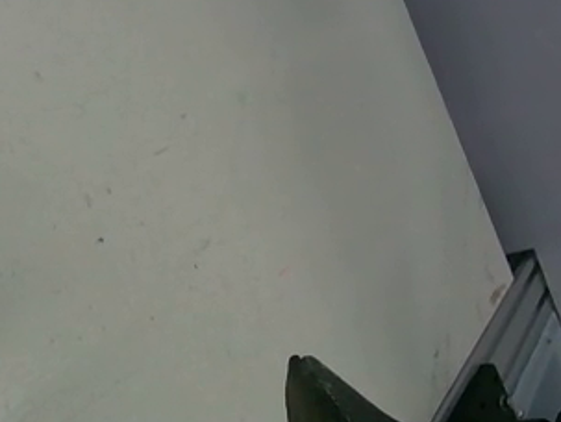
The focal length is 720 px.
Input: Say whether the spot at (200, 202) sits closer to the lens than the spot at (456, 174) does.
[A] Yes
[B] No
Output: [A] Yes
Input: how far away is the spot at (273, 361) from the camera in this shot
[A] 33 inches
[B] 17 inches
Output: [B] 17 inches
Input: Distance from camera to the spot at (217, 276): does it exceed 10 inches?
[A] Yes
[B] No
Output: [A] Yes
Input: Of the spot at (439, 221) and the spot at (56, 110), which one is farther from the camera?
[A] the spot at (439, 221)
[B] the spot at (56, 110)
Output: [A] the spot at (439, 221)
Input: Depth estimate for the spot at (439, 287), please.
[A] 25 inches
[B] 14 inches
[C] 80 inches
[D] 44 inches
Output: [A] 25 inches
